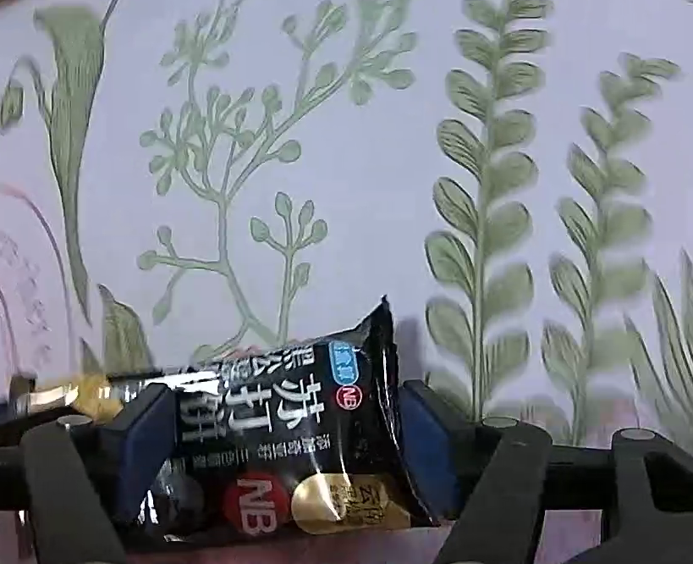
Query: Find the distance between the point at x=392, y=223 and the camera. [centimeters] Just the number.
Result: 21
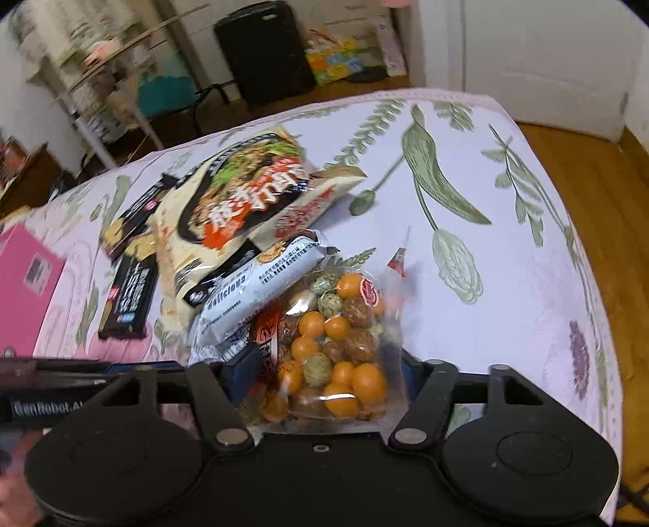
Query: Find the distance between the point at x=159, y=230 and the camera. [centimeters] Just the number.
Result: 24
